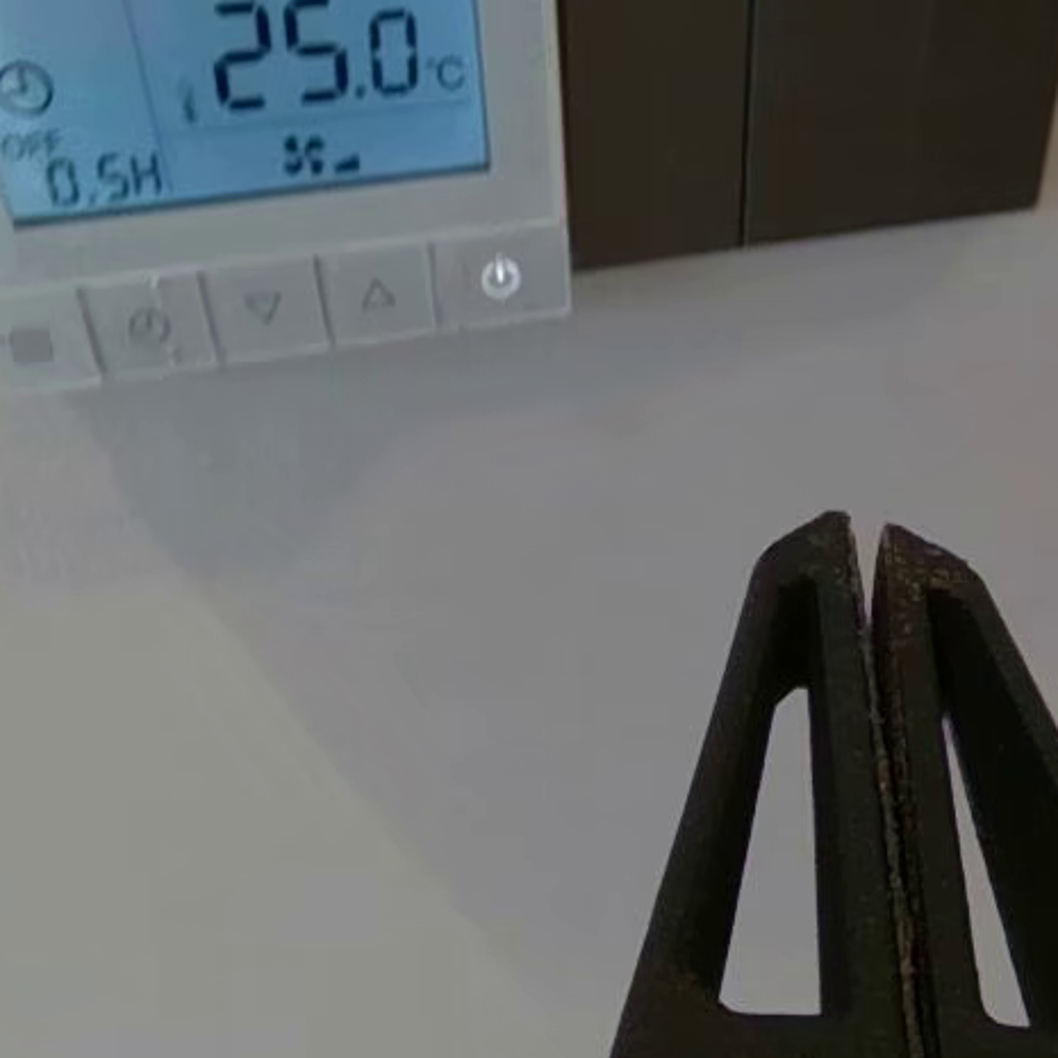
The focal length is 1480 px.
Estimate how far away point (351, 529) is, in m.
0.25
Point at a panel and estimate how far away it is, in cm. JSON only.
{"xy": [194, 7], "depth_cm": 17.6}
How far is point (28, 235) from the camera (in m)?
0.19
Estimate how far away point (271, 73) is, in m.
0.18
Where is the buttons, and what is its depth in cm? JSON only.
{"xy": [267, 310], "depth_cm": 20.5}
